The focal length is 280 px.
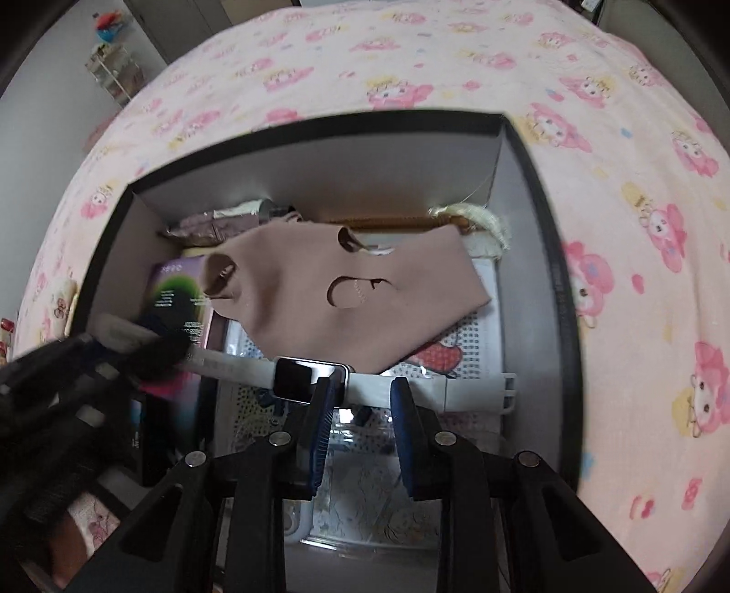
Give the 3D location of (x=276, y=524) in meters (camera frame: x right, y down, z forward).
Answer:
(-0.019, 0.048, 0.048)

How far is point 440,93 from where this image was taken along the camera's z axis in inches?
9.87

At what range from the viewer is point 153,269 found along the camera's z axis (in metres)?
0.213

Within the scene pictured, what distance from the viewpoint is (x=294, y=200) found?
194 millimetres

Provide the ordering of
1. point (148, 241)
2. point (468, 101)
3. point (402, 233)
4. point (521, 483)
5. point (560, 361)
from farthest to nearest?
1. point (468, 101)
2. point (148, 241)
3. point (402, 233)
4. point (560, 361)
5. point (521, 483)

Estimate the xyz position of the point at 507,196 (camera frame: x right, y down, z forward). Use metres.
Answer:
(0.085, -0.067, 0.138)

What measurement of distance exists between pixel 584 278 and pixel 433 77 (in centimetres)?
31.1

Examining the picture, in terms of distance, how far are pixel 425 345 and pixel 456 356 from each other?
18 millimetres

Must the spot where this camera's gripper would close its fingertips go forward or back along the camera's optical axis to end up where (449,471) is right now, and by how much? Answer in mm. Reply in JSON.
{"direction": "back", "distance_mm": 64}

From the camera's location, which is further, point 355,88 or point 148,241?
point 355,88

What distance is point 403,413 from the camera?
92mm

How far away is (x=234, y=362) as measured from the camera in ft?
0.442

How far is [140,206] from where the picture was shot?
7.35 inches

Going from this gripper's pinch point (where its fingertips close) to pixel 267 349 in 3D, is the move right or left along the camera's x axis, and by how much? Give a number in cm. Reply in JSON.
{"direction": "left", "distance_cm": 5.5}

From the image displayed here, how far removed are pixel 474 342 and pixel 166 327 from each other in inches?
8.68

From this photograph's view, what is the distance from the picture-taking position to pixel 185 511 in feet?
0.143

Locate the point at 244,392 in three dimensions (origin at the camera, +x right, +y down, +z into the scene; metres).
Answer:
(-0.073, 0.050, 0.161)

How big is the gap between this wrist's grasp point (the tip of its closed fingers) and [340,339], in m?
0.030

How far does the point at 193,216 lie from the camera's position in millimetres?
209

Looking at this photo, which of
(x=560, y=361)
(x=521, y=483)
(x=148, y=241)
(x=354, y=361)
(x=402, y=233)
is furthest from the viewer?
(x=148, y=241)

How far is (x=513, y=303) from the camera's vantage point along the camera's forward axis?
0.451 feet

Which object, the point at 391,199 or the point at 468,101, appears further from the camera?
the point at 468,101

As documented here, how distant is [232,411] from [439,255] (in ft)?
0.509

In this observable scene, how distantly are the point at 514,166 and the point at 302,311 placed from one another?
5.53 inches

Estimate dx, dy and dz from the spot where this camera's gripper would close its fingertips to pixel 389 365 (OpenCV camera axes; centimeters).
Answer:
(1.4, -0.9, 1.5)

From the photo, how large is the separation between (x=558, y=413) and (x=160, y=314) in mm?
266
